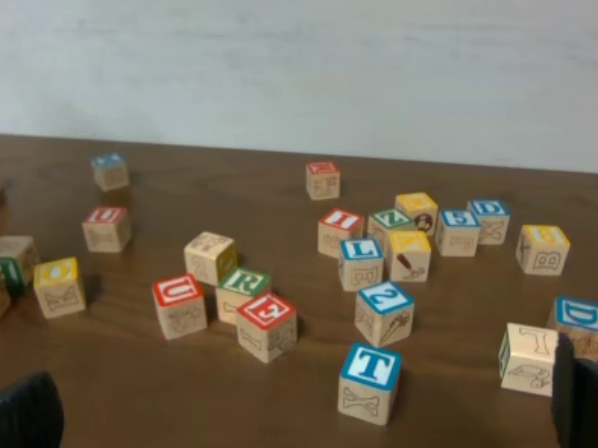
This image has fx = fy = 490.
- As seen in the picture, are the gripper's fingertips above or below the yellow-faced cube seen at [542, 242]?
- Below.
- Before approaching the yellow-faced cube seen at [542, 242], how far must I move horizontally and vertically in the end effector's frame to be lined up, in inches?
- Right 7.6 in, down 3.9 in.
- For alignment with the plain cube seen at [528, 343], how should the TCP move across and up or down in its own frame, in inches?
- Right 5.4 in, down 4.5 in.
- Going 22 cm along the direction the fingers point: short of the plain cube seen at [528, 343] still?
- No.
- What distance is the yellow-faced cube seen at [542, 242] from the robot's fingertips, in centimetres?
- 36.0 cm.
